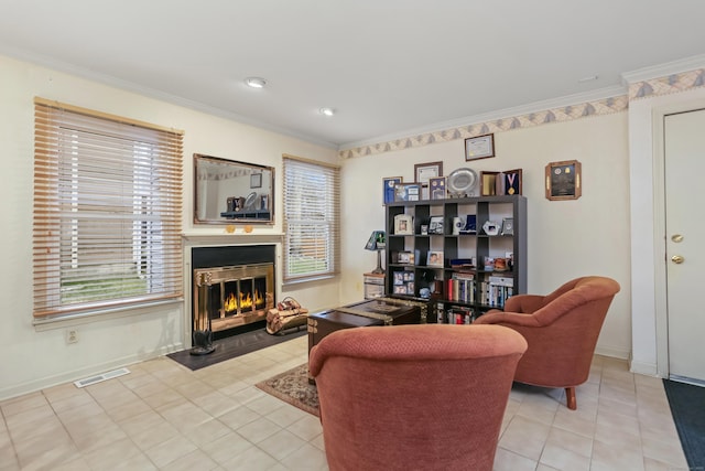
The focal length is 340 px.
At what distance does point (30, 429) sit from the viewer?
2.09 metres

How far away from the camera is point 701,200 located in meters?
2.66

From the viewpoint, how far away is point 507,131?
12.5 feet

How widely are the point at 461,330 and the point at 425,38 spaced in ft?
6.91

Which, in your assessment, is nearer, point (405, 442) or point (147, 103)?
point (405, 442)

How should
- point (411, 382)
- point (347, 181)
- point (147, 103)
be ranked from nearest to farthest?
point (411, 382) → point (147, 103) → point (347, 181)

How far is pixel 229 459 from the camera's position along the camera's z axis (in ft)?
5.96

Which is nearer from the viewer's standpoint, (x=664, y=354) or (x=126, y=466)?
(x=126, y=466)

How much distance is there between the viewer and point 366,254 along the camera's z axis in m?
5.00

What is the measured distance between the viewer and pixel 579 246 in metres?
3.37

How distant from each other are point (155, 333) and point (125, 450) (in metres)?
1.55

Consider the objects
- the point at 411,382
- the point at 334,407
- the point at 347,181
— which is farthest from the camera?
the point at 347,181

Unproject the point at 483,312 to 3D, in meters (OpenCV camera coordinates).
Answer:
(1.39, 0.82, 3.64)

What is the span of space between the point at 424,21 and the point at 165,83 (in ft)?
7.57

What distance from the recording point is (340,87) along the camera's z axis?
3.19 m

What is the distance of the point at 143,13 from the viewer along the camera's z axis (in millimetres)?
2107

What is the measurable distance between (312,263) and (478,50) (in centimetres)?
332

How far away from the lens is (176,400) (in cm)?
243

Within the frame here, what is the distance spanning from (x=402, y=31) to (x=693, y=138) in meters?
2.47

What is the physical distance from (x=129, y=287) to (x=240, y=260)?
44.4 inches

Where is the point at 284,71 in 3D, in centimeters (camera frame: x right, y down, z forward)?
(-57, -138, 287)

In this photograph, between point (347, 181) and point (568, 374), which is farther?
point (347, 181)

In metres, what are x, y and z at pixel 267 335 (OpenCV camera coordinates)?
(-0.98, 1.15, 3.93)
